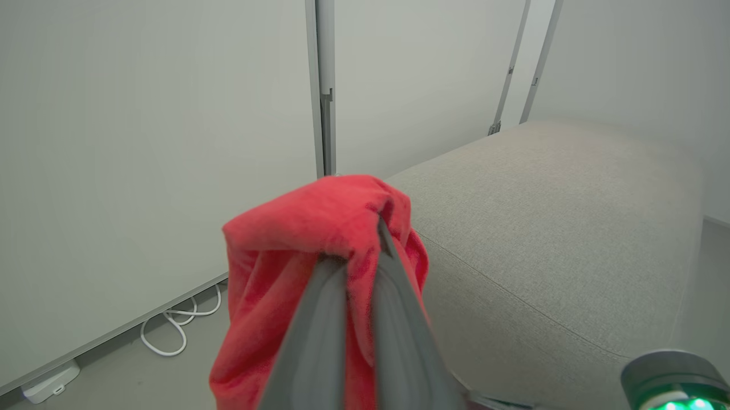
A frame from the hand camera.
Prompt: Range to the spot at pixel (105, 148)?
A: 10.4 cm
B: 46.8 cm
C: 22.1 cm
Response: B

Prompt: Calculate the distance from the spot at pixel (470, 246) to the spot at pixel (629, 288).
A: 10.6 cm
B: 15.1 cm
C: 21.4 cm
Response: C

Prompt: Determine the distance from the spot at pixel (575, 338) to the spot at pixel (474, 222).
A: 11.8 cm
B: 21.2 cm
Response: B

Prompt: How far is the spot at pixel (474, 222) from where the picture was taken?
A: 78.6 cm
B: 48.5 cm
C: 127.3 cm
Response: B

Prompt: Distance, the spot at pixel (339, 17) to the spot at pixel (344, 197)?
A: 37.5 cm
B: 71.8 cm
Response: B

